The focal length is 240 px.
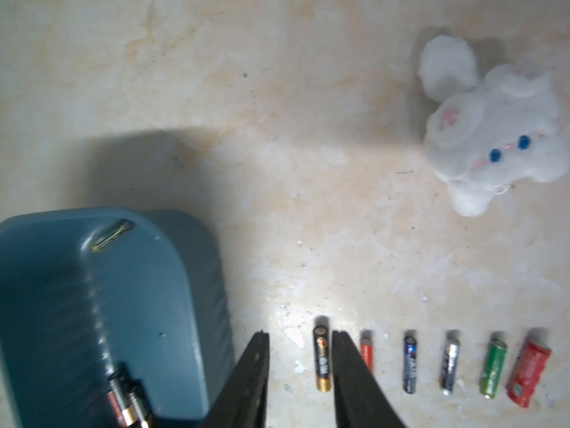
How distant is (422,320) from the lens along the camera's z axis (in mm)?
196

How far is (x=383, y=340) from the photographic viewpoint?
0.203 metres

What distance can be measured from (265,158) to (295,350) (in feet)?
0.525

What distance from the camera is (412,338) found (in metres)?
0.196

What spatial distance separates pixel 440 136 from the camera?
14.4 centimetres

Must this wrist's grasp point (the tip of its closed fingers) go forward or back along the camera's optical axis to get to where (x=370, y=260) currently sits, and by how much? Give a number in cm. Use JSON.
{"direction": "forward", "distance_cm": 10.0}

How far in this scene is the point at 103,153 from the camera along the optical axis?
0.716 feet

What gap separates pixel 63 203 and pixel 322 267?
0.251 metres

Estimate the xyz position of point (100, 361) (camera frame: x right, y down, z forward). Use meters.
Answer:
(-0.181, 0.135, 0.239)

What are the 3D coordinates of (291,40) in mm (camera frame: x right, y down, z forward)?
(5, -123, 180)

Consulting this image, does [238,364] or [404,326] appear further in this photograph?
[404,326]

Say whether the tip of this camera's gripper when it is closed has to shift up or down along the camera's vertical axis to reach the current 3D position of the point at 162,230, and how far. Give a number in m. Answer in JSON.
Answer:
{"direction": "up", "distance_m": 0.040}

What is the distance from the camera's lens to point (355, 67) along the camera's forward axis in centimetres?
17.7

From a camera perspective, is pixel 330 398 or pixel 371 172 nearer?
pixel 371 172

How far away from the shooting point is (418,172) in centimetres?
18.0

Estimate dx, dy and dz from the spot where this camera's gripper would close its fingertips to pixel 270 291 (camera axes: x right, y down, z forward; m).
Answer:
(-0.019, 0.014, 0.117)

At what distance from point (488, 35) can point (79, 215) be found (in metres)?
0.292

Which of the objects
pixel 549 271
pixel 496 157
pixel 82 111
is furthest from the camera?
pixel 82 111

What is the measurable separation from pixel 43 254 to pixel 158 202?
0.093 metres

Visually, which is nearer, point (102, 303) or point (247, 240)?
point (247, 240)

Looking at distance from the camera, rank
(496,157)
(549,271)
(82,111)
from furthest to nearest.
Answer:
(82,111), (549,271), (496,157)

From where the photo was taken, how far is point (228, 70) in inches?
7.51

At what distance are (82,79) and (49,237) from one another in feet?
0.423

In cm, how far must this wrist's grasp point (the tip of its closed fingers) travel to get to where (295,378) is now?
15.5

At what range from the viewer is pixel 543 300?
0.589ft

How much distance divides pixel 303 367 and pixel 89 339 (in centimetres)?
20.4

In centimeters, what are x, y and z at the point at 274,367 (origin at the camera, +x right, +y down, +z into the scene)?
(-0.9, 13.1, 22.3)
